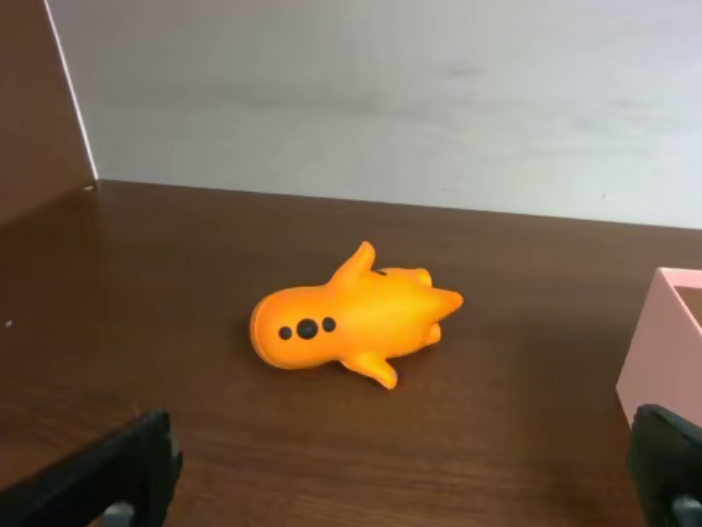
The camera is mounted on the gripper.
Would the orange toy at x=359, y=321 remain out ahead of the end effector after it moves 29 cm forward?
no
Does the orange toy at x=359, y=321 lie on the left-hand or right-hand side of the gripper? Reply in plain English.
Measured against the claw, the orange toy at x=359, y=321 lies left.
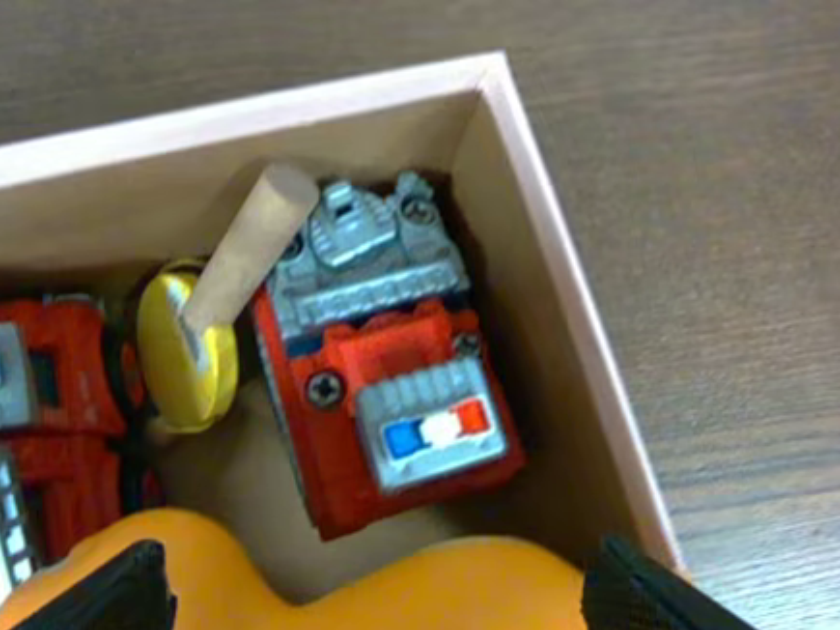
Would the wooden handle at x=280, y=201 remain out ahead of the end effector after it moves 4 cm forward?
yes
Does the wooden handle at x=280, y=201 lie on the left-hand or right-hand side of the gripper? Reply in plain English.
Measured against the claw, the wooden handle at x=280, y=201 lies left.
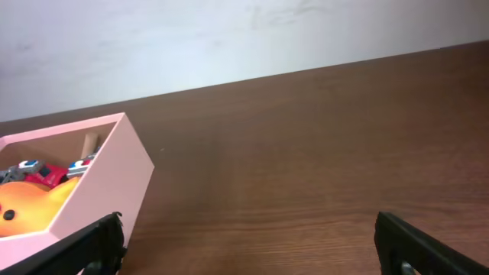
Would the orange toy at x=31, y=203 remain out ahead of the end effector after it moves 20 cm forward?
no
Does the orange toy at x=31, y=203 lie on the left-hand or right-hand side of the gripper? Reply in plain English.
Measured against the claw, the orange toy at x=31, y=203 lies left.
